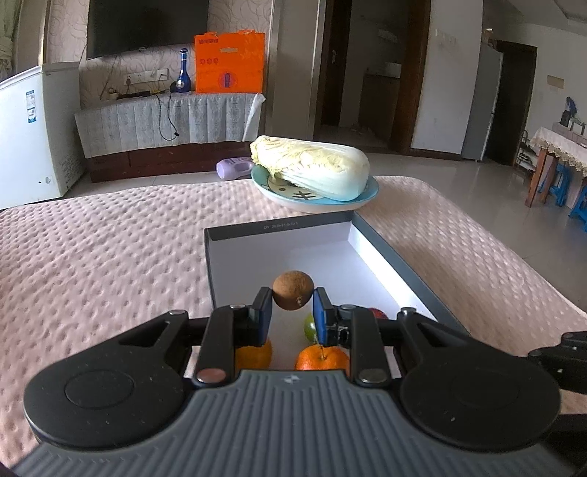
the spot at pixel (487, 196) range from camera: 1.92 m
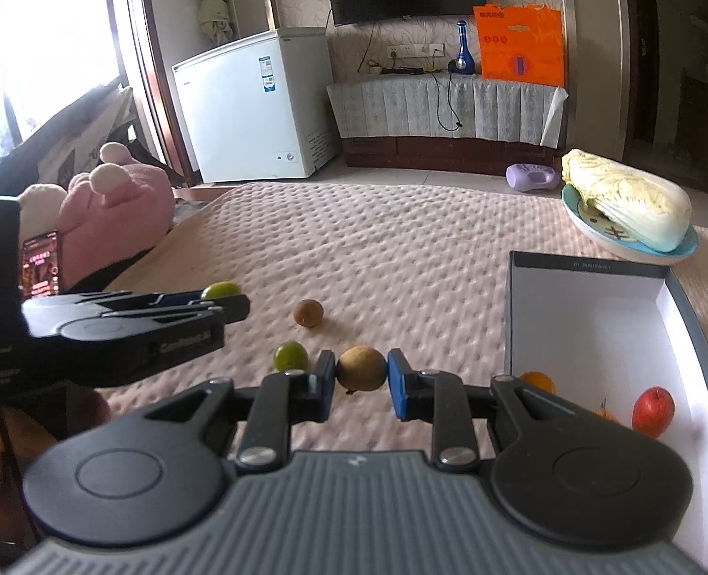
the pale napa cabbage at (630, 201) range from camera: 0.29 m
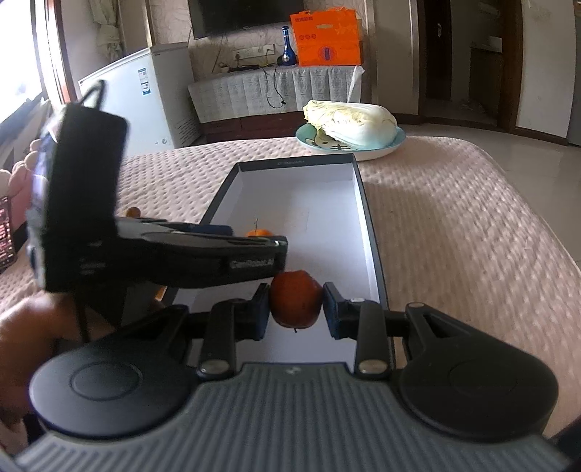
the spot at pixel (449, 101) range from camera: 2.55 m
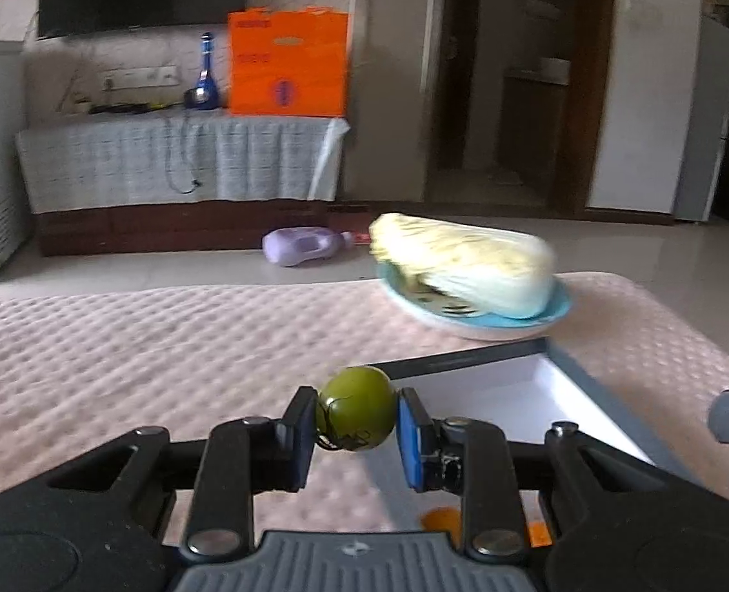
the napa cabbage at (468, 262) range from camera: 0.46 m
